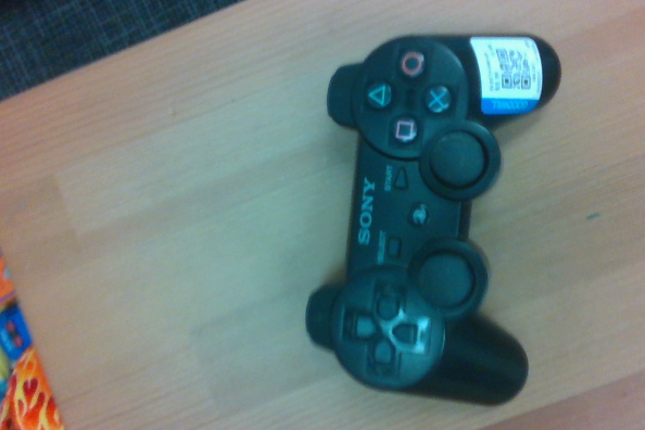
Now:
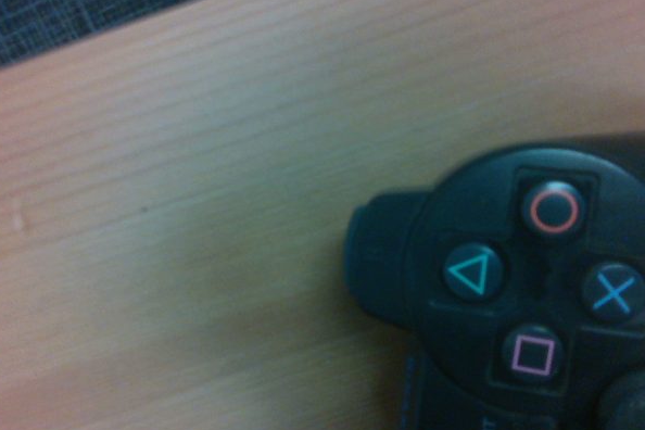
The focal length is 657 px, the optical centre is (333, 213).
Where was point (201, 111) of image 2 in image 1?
[260, 50]
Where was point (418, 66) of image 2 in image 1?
[368, 23]
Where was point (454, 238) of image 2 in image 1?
[372, 80]
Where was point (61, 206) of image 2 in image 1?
[191, 101]
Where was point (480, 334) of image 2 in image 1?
[383, 121]
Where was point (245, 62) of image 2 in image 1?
[282, 24]
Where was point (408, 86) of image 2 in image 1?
[364, 33]
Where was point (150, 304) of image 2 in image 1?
[235, 151]
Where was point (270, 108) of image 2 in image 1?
[295, 47]
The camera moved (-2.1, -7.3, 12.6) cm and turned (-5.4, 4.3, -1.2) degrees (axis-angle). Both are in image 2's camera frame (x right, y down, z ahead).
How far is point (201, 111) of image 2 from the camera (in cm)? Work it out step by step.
Same point in image 1: (260, 50)
Lens distortion: small
Without the rotation = (260, 50) rotated by (5.4, -4.3, 1.2) degrees = (211, -22)
Parallax in y = -22 - 111 = -133 px
Pixels from centre = -22 - 213 = -235 px
Depth = (focal length * move down - pixels from centre * move ahead) / parallax = (657 * (-7.3) - (-235) * 12.6) / (-133) = (-4796.1 - (-2961)) / (-133) = -1835.1 / (-133) = 13.8 cm
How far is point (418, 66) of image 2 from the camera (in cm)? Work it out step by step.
Same point in image 1: (368, 23)
Lens distortion: small
Without the rotation = (368, 23) rotated by (5.4, -4.3, 1.2) degrees = (324, -46)
Parallax in y = -46 - 66 = -112 px
Pixels from centre = -46 - 213 = -259 px
Depth = (focal length * move down - pixels from centre * move ahead) / parallax = (657 * (-7.3) - (-259) * 12.6) / (-112) = (-4796.1 - (-3263.4)) / (-112) = -1532.7 / (-112) = 13.7 cm
